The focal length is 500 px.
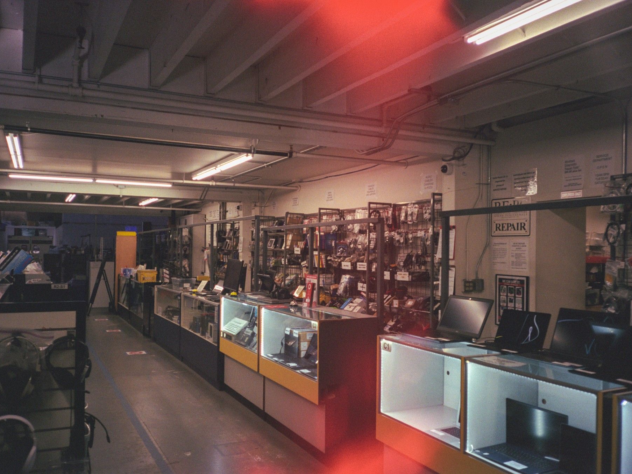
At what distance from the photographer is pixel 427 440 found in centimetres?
293

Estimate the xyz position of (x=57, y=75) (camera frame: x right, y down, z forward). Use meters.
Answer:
(-2.26, -1.41, 4.42)

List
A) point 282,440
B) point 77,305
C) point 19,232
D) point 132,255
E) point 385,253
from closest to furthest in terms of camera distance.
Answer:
1. point 77,305
2. point 282,440
3. point 385,253
4. point 132,255
5. point 19,232

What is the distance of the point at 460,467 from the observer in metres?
2.67

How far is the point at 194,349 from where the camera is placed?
6.90 m

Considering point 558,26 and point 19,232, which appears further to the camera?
point 19,232

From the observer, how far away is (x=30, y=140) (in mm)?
7203

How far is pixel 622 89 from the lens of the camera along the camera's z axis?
15.0 feet

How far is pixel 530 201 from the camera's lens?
18.2 feet

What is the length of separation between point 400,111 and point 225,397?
392cm

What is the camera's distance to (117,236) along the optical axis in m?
14.5

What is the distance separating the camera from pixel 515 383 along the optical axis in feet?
9.04

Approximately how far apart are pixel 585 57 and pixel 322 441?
3.77 meters

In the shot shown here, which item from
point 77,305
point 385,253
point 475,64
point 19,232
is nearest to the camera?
point 77,305

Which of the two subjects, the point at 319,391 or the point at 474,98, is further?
the point at 474,98

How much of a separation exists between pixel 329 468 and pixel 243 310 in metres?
2.27

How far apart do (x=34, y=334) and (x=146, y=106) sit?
3155mm

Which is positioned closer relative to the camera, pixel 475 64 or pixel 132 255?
pixel 475 64

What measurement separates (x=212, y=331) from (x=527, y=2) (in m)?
5.08

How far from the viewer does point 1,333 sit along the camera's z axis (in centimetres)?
214

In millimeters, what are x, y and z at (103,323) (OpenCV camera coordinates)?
(-4805, 1945, 11389)

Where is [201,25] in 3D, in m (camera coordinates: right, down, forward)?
(-0.77, -1.42, 3.39)

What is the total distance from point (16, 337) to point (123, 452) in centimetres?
260
